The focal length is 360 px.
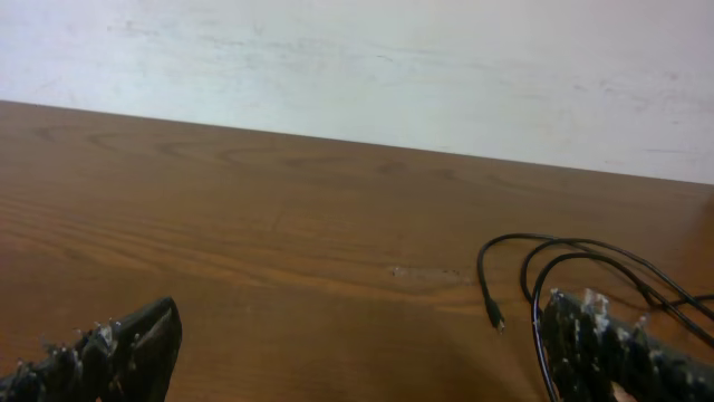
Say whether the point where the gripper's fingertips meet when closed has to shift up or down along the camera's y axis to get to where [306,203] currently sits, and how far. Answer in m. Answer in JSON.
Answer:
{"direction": "up", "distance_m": 0.030}

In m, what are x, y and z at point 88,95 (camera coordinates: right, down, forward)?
(-0.454, -0.178, 0.614)

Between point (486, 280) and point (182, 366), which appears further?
point (486, 280)

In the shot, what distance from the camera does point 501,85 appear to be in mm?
547

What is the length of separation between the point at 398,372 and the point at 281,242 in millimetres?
176

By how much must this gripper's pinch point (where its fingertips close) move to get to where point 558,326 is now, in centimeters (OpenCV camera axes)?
(5.1, -0.4, -0.6)

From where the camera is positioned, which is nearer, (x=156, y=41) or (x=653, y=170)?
(x=156, y=41)

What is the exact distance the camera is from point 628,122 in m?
0.563

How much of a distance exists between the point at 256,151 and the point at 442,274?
0.340m

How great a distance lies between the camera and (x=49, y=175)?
1.458 feet

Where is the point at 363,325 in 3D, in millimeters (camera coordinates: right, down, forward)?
(8, 103, 297)

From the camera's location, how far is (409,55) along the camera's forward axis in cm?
53.2

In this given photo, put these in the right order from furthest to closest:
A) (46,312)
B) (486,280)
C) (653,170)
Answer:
(653,170) > (486,280) > (46,312)

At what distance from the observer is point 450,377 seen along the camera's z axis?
26.4cm

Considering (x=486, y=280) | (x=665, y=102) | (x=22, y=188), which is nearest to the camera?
(x=486, y=280)

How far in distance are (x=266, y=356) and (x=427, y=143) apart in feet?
1.441

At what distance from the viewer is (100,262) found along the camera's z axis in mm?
329

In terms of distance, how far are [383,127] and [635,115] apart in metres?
0.392

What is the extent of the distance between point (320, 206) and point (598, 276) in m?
0.312

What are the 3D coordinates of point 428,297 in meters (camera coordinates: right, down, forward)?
(0.069, 0.089, 0.330)

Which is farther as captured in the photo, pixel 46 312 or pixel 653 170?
pixel 653 170

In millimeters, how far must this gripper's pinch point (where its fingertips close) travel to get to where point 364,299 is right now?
232

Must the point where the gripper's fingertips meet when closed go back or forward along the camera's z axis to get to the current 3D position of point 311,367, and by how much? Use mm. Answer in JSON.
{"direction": "forward", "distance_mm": 166}

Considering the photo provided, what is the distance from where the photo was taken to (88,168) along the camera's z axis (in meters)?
0.468

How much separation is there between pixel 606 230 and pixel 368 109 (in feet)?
1.211

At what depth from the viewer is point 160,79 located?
0.588 m

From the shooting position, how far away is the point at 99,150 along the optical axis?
0.512 m
